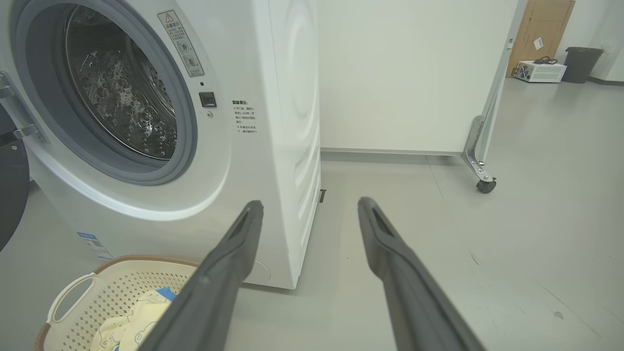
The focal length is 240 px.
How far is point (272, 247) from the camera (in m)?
0.49
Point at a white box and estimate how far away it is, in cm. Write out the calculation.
Pixel: (539, 72)
Endpoints: (515, 70), (564, 74)
Size in pixels = √((564 - 515)² + (74 - 70)²) = 49 px
Actual size ≈ 46.5 cm
Depth = focal length · actual size / size in pixels = 240 · 46.5 / 49 = 227.8 cm
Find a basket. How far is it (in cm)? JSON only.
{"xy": [87, 293], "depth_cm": 48.2}
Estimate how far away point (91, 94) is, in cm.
49.3
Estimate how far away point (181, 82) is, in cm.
34.3
